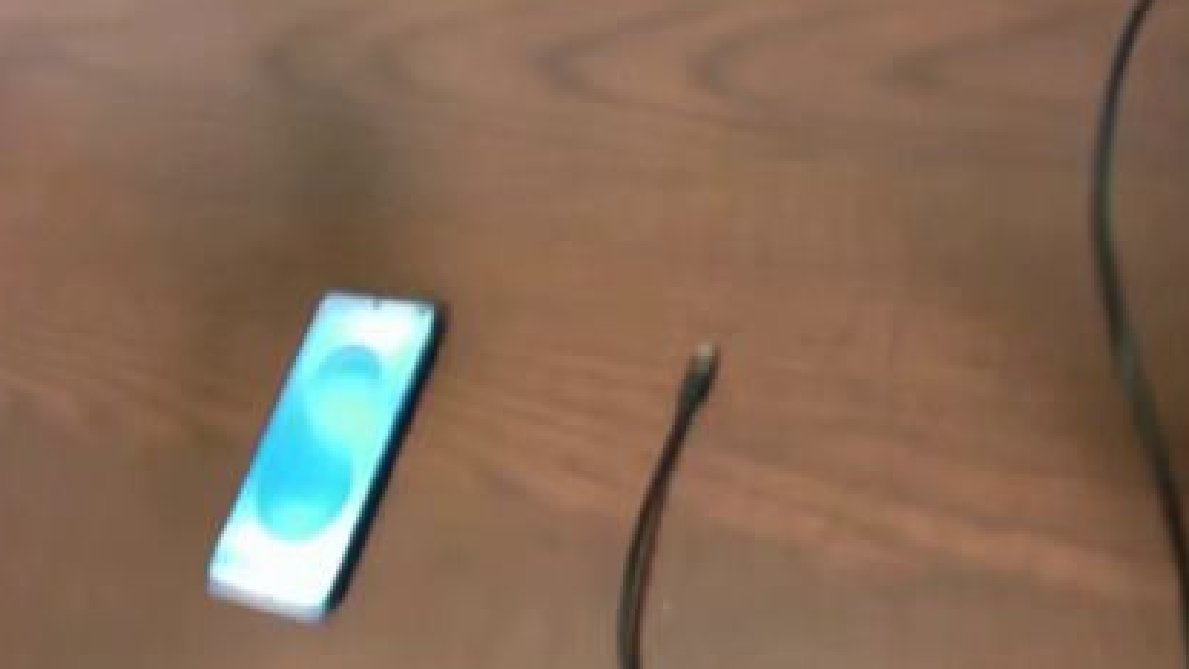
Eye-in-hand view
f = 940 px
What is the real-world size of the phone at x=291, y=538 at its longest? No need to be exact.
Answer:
16 centimeters
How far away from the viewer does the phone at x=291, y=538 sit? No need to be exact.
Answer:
43 centimeters
